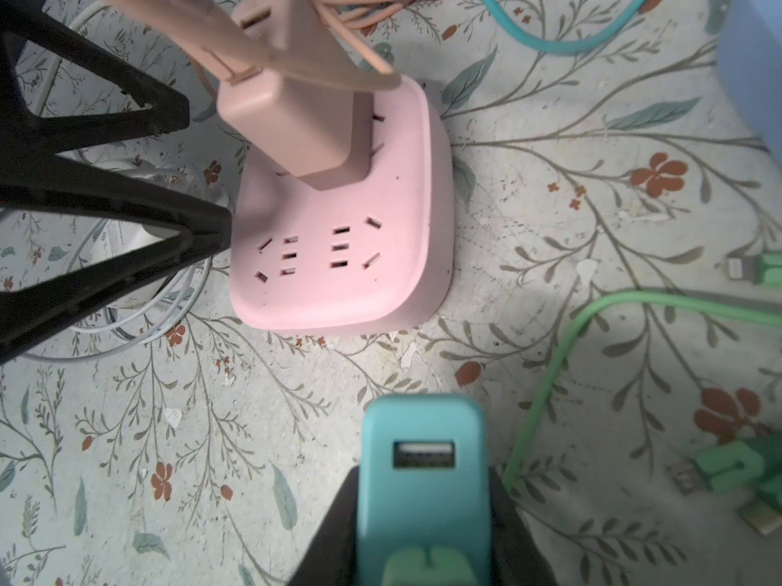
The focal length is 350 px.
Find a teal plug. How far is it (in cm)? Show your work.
Position in the image: (423, 513)
Opposite edges: (358, 501), (489, 501)
Apparent size = 489 - 358 = 131 px
Real size ≈ 2.6 cm
Depth = focal length · real size / apparent size = 350 · 2.6 / 131 = 6.9 cm
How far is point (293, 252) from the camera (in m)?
0.14
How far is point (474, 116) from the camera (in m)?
0.16
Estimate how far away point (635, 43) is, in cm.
13.6
